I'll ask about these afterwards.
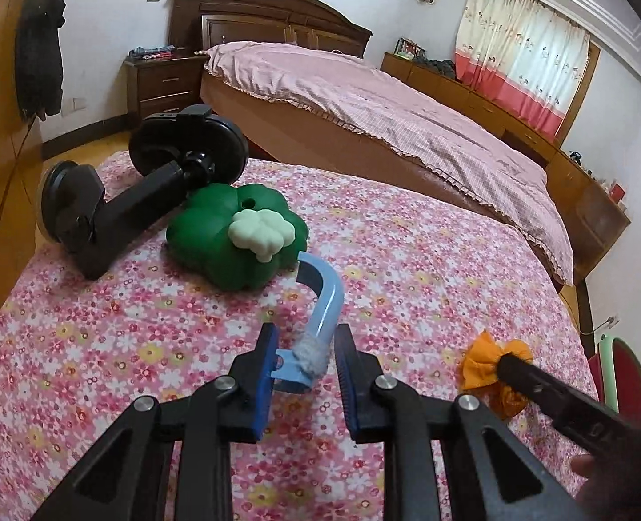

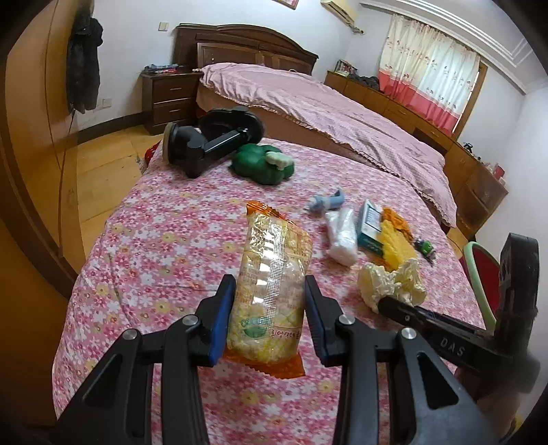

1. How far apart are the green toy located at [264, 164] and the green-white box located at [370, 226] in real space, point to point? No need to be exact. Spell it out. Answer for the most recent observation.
Sixteen centimetres.
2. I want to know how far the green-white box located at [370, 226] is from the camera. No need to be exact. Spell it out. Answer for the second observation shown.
Twenty-five centimetres.
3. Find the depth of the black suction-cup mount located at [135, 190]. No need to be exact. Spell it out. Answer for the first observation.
Fourteen centimetres.
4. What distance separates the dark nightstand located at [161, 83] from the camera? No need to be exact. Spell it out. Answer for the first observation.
One hundred seven centimetres.
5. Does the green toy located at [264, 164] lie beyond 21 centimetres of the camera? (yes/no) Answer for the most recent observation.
Yes.
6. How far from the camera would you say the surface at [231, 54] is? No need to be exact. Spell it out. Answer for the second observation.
One hundred fifty-two centimetres.
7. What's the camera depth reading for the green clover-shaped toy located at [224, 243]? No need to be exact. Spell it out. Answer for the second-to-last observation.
Fifteen centimetres.
